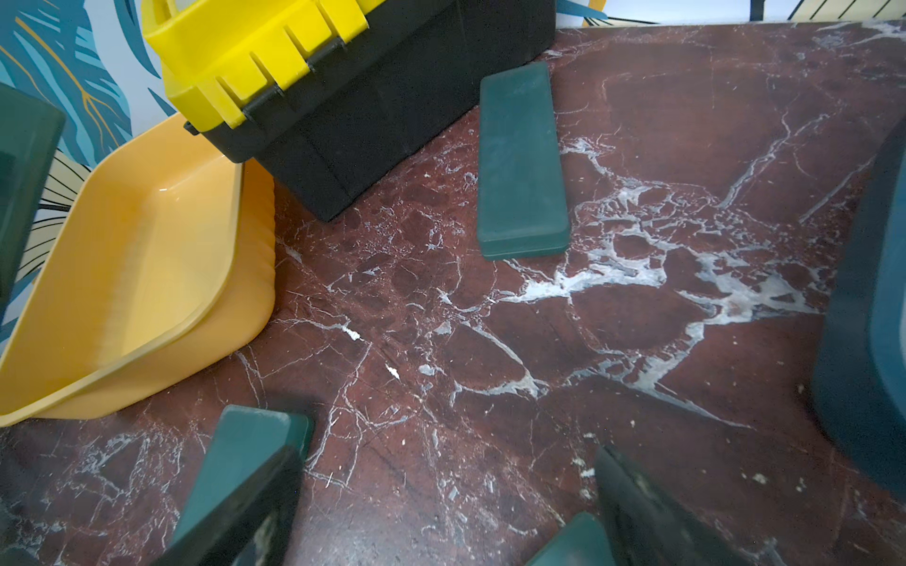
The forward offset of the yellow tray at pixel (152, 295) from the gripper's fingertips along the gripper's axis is 262 millimeters.
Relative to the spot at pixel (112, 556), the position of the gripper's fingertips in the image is higher.
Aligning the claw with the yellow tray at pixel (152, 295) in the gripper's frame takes 348 millimeters to the left and 97 millimeters down.
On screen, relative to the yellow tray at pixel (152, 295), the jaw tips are lower.
